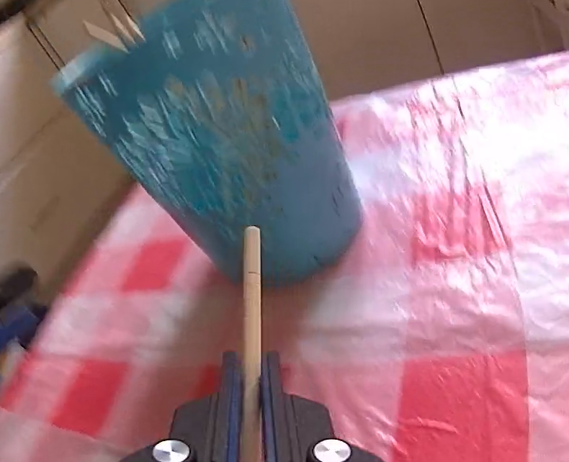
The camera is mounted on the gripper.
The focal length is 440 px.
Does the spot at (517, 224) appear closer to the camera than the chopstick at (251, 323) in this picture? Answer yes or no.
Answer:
No.
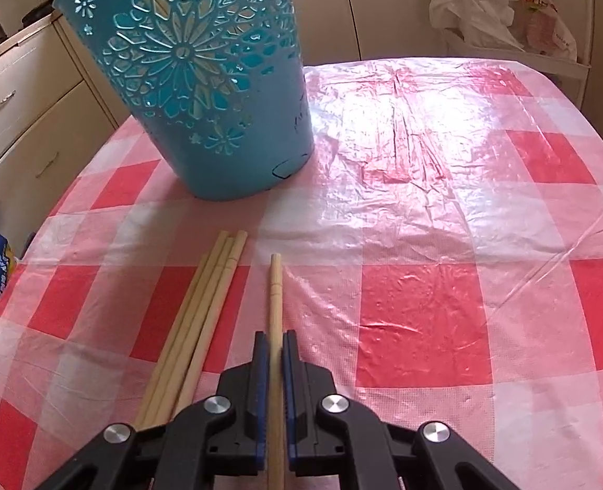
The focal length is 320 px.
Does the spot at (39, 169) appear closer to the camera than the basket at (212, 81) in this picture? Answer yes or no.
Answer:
No.
